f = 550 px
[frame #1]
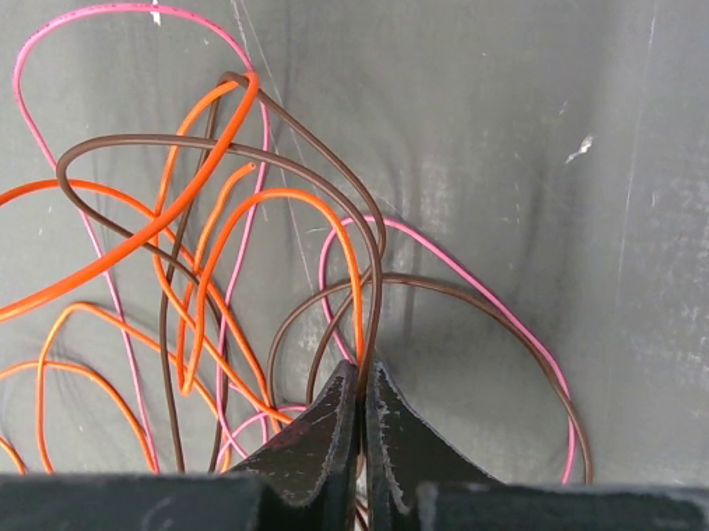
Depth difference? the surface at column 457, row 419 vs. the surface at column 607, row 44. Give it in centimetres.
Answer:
The front-to-back separation from the surface at column 607, row 44 back to the surface at column 457, row 419 is 3.7 centimeters.
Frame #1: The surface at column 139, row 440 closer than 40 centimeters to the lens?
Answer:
yes
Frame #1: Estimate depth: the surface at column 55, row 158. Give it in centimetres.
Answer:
From the lens, the surface at column 55, row 158 is about 18.0 centimeters away.
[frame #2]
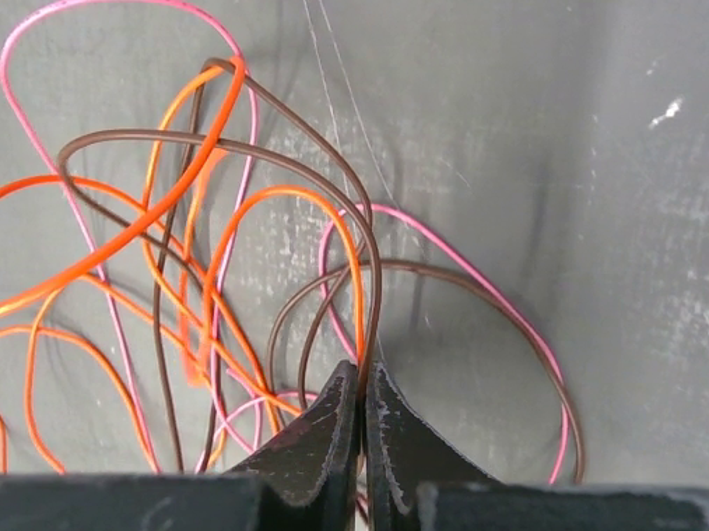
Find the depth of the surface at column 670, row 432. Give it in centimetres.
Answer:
From the lens, the surface at column 670, row 432 is about 12.4 centimeters away.
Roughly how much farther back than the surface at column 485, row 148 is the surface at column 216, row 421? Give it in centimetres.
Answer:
Along the optical axis, the surface at column 216, row 421 is offset behind the surface at column 485, row 148 by 6.1 centimeters.
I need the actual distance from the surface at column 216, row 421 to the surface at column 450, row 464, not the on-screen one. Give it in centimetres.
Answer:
The distance separating the surface at column 216, row 421 and the surface at column 450, row 464 is roughly 12.5 centimeters.
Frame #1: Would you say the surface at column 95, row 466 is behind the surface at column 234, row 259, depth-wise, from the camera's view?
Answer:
yes
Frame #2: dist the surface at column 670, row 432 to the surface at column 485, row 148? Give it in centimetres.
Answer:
distance from the surface at column 670, row 432 to the surface at column 485, row 148 is roughly 8.0 centimeters
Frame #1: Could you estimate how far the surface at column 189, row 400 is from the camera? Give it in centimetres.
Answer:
The surface at column 189, row 400 appears at a camera distance of 18.5 centimeters.
